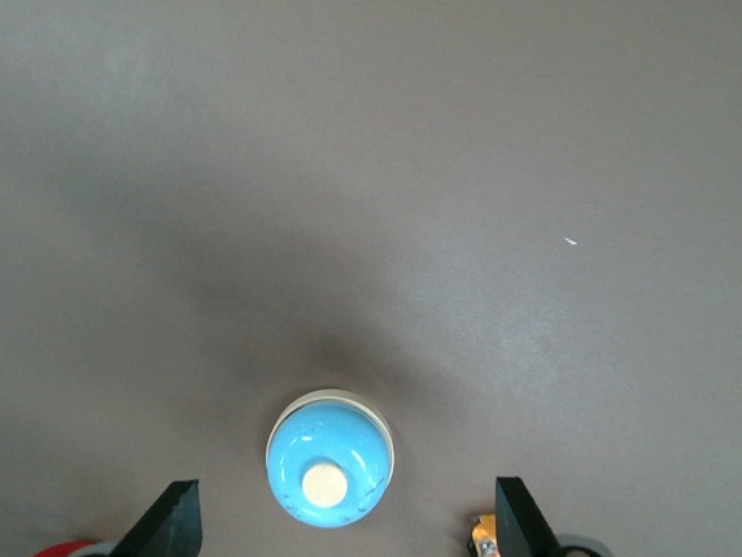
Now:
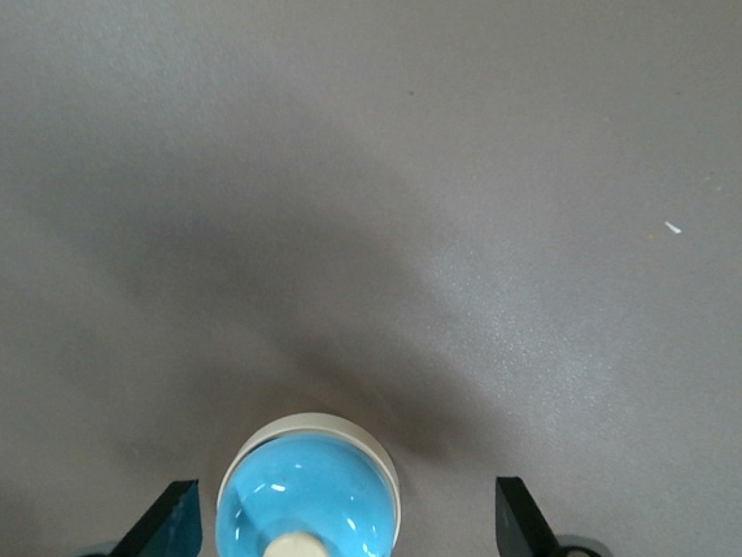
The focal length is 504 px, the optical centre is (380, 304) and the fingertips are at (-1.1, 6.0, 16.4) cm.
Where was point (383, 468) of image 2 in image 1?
[380, 423]
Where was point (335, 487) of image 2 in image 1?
[347, 436]
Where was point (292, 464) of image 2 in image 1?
[316, 422]
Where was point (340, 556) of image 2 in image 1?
[353, 478]
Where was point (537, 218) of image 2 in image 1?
[475, 241]
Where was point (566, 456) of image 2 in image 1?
[508, 407]
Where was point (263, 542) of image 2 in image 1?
[302, 472]
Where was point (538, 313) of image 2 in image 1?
[481, 307]
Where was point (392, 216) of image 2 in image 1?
[372, 246]
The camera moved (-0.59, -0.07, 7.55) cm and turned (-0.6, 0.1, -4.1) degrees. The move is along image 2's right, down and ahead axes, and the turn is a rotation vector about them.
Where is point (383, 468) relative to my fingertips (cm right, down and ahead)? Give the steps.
Same point in image 1: (380, 423)
Lens distortion: small
Without the rotation = (380, 423) rotated by (0.6, -0.1, 4.1) degrees = (371, 417)
Parallax in y = 417 − 468 = -51 px
Pixels from centre = 417 − 304 = 113 px
Depth = (focal length × move down − pixels from centre × move ahead) / parallax = (504 × (-0.07) − 113 × 7.55) / (-51) = (-35.28 − 853.15) / (-51) = -888.43 / (-51) = 17.4 cm
Right of the camera = (x − centre x) × depth / focal length = (383 − 380) × 17.4 / 504 = 0.1 cm
Down from the camera = (y − centre y) × depth / focal length = (468 − 304) × 17.4 / 504 = 5.7 cm
Offset = (right, down, depth) − fingertips = (0.1, 5.7, 17.4) − (-1.1, 6.0, 16.4) = (1.2, -0.3, 1.0) cm
If I closed now, would that point be between the fingertips? maybe
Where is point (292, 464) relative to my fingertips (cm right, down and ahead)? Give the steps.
Same point in image 1: (316, 422)
Lens distortion: small
Without the rotation = (316, 422) rotated by (0.6, -0.1, 4.1) degrees = (307, 412)
Parallax in y = 412 − 464 = -52 px
Pixels from centre = 412 − 304 = 108 px
Depth = (focal length × move down − pixels from centre × move ahead) / parallax = (504 × (-0.07) − 108 × 7.55) / (-52) = (-35.28 − 815.4) / (-52) = -850.68 / (-52) = 16.4 cm
Right of the camera = (x − centre x) × depth / focal length = (292 − 380) × 16.4 / 504 = -2.9 cm
Down from the camera = (y − centre y) × depth / focal length = (464 − 304) × 16.4 / 504 = 5.2 cm
Offset = (right, down, depth) − fingertips = (-2.9, 5.2, 16.4) − (-1.1, 6.0, 16.4) = (-1.8, -0.8, 0.0) cm
If I closed now, would that point be between the fingertips? yes
